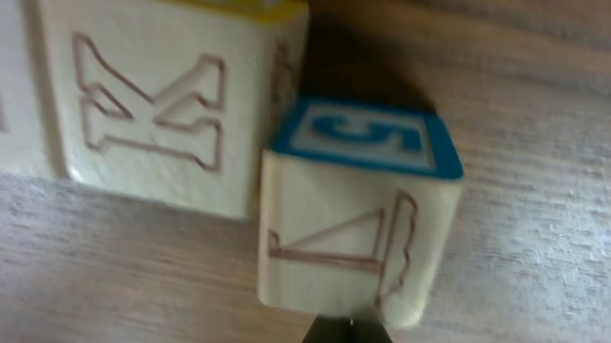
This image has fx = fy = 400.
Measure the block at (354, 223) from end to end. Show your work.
Real span ≈ 3.9 cm
Edges: (340, 316), (372, 106)
Apparent span = √((372 − 340)² + (316 − 106)²) = 212 px
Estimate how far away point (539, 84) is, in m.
0.08
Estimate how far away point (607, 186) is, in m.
0.09
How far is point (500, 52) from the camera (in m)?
0.08
